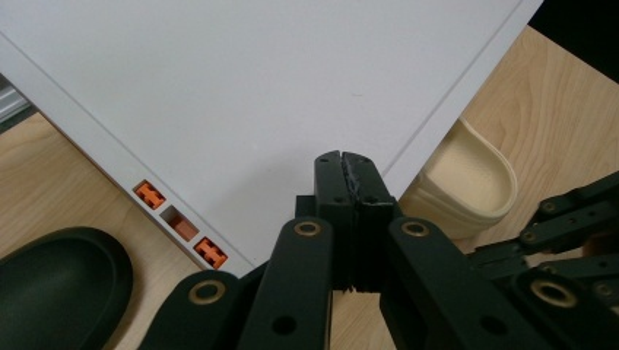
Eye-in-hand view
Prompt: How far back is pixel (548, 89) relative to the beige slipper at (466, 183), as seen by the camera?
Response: 16.2 cm.

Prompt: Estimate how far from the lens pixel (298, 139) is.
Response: 11.8 cm.

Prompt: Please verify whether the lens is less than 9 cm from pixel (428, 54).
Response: No.

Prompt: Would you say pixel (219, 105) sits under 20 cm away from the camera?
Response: Yes.

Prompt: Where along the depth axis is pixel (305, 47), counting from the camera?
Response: 13.5 cm.

